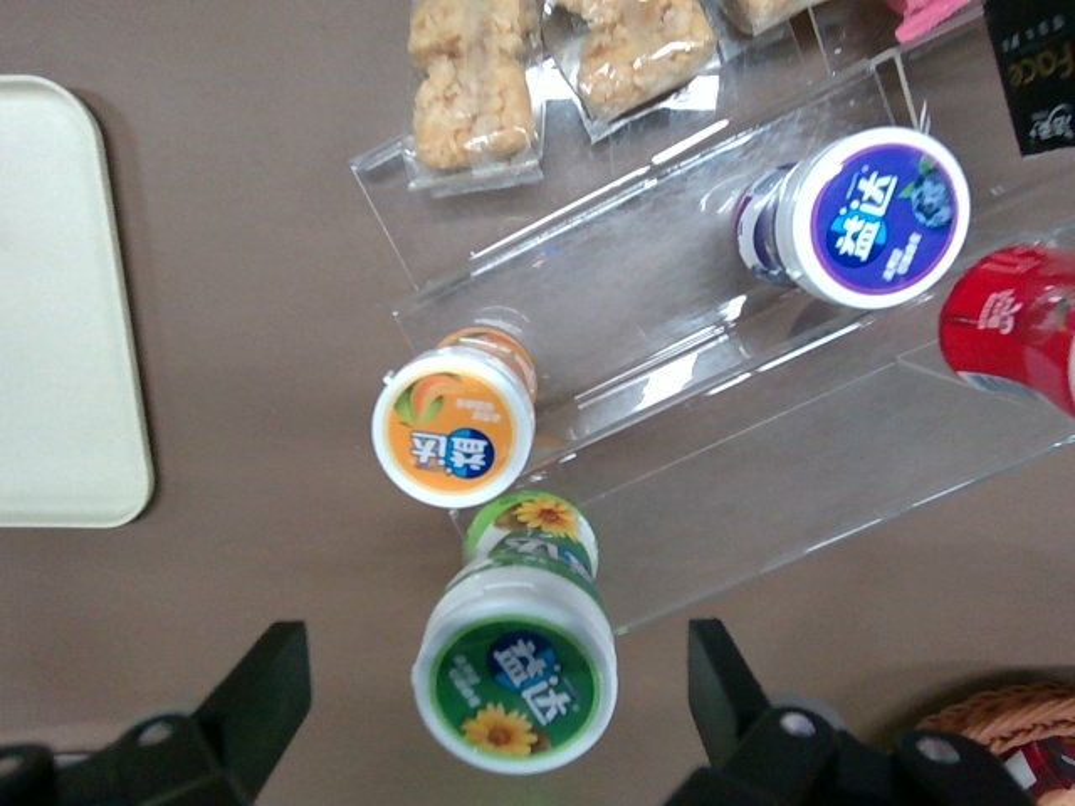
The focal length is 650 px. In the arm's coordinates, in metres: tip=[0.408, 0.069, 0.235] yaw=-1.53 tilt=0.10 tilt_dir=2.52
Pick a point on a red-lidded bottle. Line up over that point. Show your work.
Red-lidded bottle: at (1008, 321)
Spot straight below the gripper: (512, 592)
Gap right in the image: about 0.147 m
Gap up in the image: about 0.065 m
Image right, in the arm's axes = (cos(yaw), sin(yaw)) = (cos(-1.53), sin(-1.53)) = (0.041, -0.999)
Image up, in the arm's axes = (-sin(yaw), cos(yaw)) = (0.999, 0.041)
Move = gap right * image right + gap up * image up = 0.147 * (0.041, -0.999) + 0.065 * (0.999, 0.041) = (0.071, -0.144) m
Target = tip + move = (0.408, 0.069) + (0.071, -0.144) = (0.479, -0.075) m
Length of the move = sqrt(0.071^2 + (-0.144)^2) = 0.161 m
Lined up to begin with (within 0.02 m)? 0.161 >= 0.02, so no
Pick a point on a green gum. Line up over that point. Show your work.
Green gum: at (516, 674)
Spot straight below the gripper: (512, 592)
Gap right in the image: about 0.001 m
Gap up in the image: about -0.021 m
Image right, in the arm's axes = (cos(yaw), sin(yaw)) = (cos(-1.53), sin(-1.53)) = (0.041, -0.999)
Image up, in the arm's axes = (-sin(yaw), cos(yaw)) = (0.999, 0.041)
Move = gap right * image right + gap up * image up = 0.001 * (0.041, -0.999) + (-0.021) * (0.999, 0.041) = (-0.021, -0.002) m
Target = tip + move = (0.408, 0.069) + (-0.021, -0.002) = (0.387, 0.067) m
Length of the move = sqrt((-0.021)^2 + (-0.002)^2) = 0.021 m
Lined up to begin with (within 0.02 m)? 0.021 >= 0.02, so no
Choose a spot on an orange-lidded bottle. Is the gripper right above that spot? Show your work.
Orange-lidded bottle: at (456, 440)
Spot straight below the gripper: (512, 592)
Gap right in the image: about -0.025 m
Gap up in the image: about 0.026 m
Image right, in the arm's axes = (cos(yaw), sin(yaw)) = (cos(-1.53), sin(-1.53)) = (0.041, -0.999)
Image up, in the arm's axes = (-sin(yaw), cos(yaw)) = (0.999, 0.041)
Move = gap right * image right + gap up * image up = -0.025 * (0.041, -0.999) + 0.026 * (0.999, 0.041) = (0.025, 0.026) m
Target = tip + move = (0.408, 0.069) + (0.025, 0.026) = (0.433, 0.095) m
Length of the move = sqrt(0.025^2 + 0.026^2) = 0.036 m
Lined up (within 0.02 m)? 0.036 >= 0.02, so no
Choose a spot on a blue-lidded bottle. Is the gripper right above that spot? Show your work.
Blue-lidded bottle: at (882, 217)
Spot straight below the gripper: (512, 592)
Gap right in the image: about 0.112 m
Gap up in the image: about 0.097 m
Image right, in the arm's axes = (cos(yaw), sin(yaw)) = (cos(-1.53), sin(-1.53)) = (0.041, -0.999)
Image up, in the arm's axes = (-sin(yaw), cos(yaw)) = (0.999, 0.041)
Move = gap right * image right + gap up * image up = 0.112 * (0.041, -0.999) + 0.097 * (0.999, 0.041) = (0.101, -0.108) m
Target = tip + move = (0.408, 0.069) + (0.101, -0.108) = (0.509, -0.039) m
Length of the move = sqrt(0.101^2 + (-0.108)^2) = 0.148 m
Lined up (within 0.02 m)? 0.148 >= 0.02, so no
